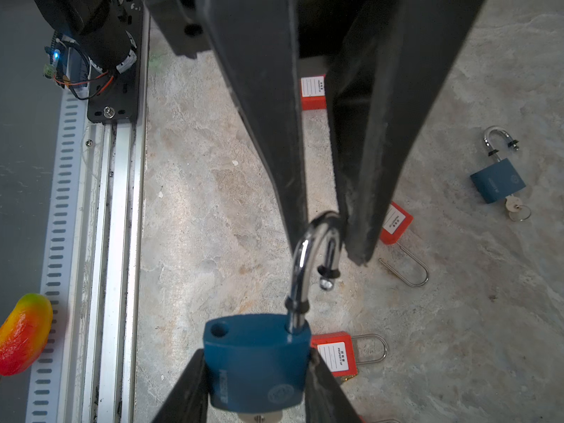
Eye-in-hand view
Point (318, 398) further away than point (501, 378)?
Nope

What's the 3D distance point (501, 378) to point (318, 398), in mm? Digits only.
350

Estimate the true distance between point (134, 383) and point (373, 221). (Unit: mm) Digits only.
339

